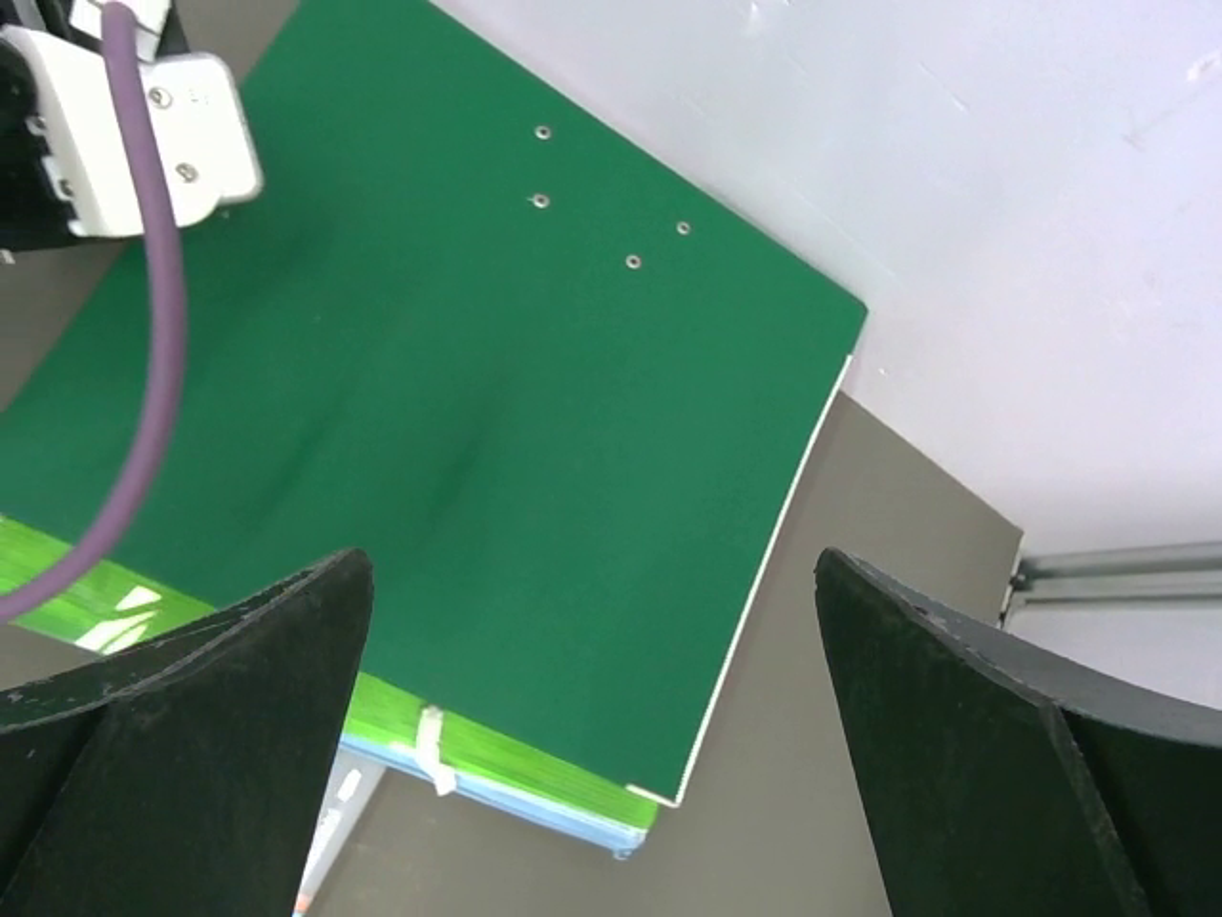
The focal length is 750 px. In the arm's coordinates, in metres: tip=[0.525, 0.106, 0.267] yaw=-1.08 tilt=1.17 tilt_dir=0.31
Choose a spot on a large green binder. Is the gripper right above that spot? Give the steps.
Large green binder: pixel (499, 362)
Going straight down, the gripper lands at: (421, 617)
Gap right in the image ≈ 0.025 m
Gap up in the image ≈ 0.113 m
Image right, in the arm's axes = (cos(yaw), sin(yaw)) = (cos(-1.08), sin(-1.08)) = (0.471, -0.882)
Image up, in the arm's axes = (-sin(yaw), cos(yaw)) = (0.882, 0.471)
Move = gap right × image right + gap up × image up = 0.025 × (0.471, -0.882) + 0.113 × (0.882, 0.471) = (0.111, 0.031) m
Target = tip + move = (0.525, 0.106) + (0.111, 0.031) = (0.636, 0.137) m
Distance to move = √(0.111² + 0.031²) = 0.115 m
Lined up (within 0.02 m)? 0.115 ≥ 0.02, so no
